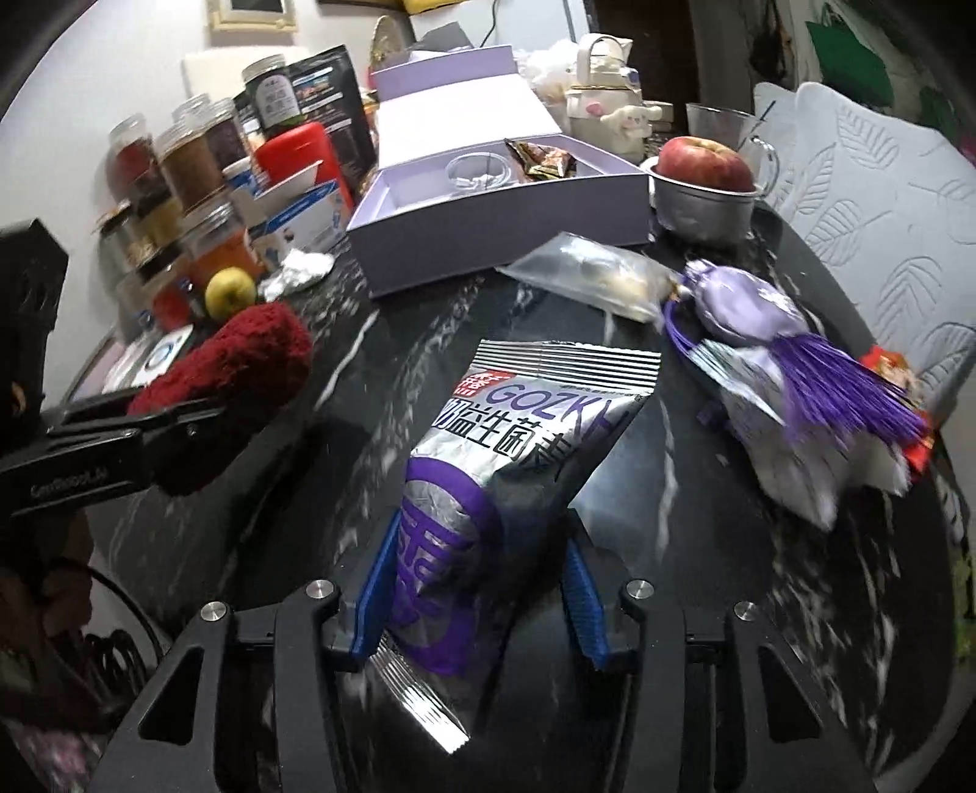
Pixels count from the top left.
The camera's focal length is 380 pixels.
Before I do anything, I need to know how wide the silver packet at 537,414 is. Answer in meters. roughly 0.038 meters
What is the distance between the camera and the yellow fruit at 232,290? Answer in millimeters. roughly 280 millimeters
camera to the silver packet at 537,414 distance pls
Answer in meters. roughly 0.089 meters
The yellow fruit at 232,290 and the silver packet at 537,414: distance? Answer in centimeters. roughly 33.1 centimeters
